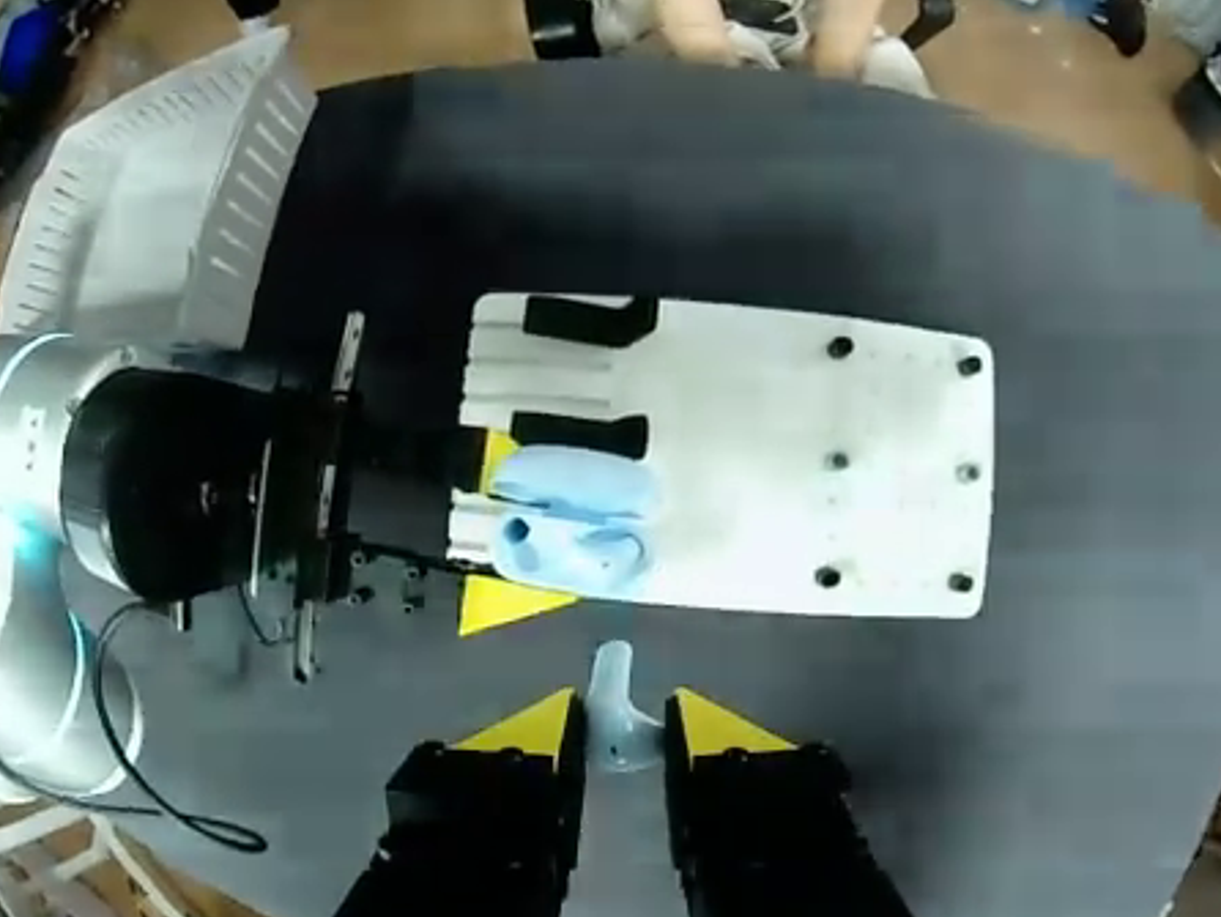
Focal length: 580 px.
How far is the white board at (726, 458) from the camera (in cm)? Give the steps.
True size ~ 15.8 cm
Endpoints: (716, 609), (737, 308)
Size in the image = sqrt((737 - 716)**2 + (609 - 308)**2) = 302 px
Depth = focal length * true size / size in the image = 580 * 15.8 / 302 = 30.3 cm
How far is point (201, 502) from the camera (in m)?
0.130
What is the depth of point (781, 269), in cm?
30.2
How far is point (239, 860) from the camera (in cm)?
30.6
